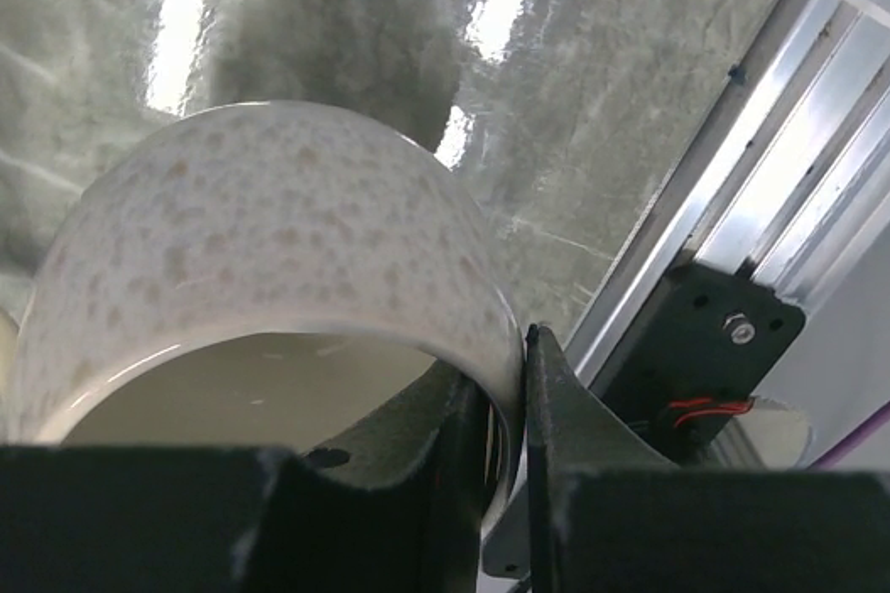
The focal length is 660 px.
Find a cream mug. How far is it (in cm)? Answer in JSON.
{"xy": [279, 259], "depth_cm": 9.4}
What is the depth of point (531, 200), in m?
0.23
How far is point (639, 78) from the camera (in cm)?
21.4
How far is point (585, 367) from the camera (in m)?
0.28
